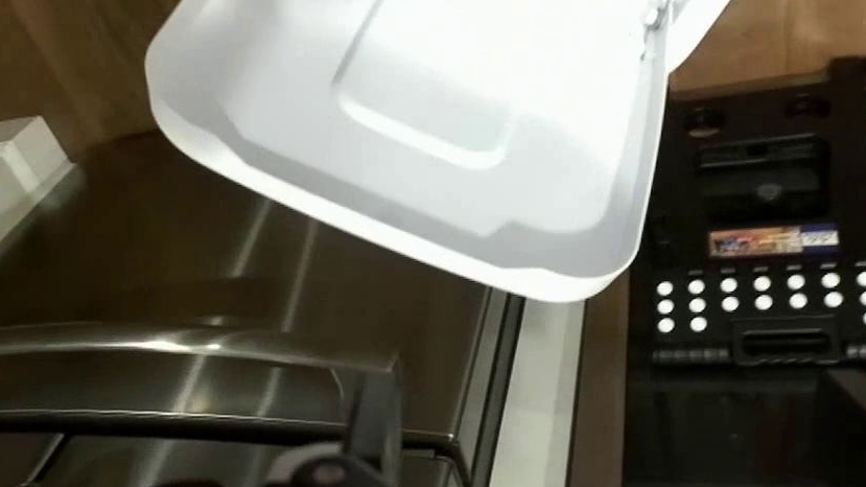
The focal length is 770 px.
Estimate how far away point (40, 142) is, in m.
1.389
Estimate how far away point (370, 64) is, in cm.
44.4
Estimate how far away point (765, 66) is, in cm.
110.9
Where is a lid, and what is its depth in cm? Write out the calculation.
Location: (431, 148)
Edge pixels: (159, 125), (660, 125)
Apparent span = 660 - 159 = 501 px
Real span ≈ 28.3 cm
Distance = focal length · real span / apparent span = 770 · 28.3 / 501 = 43.5 cm
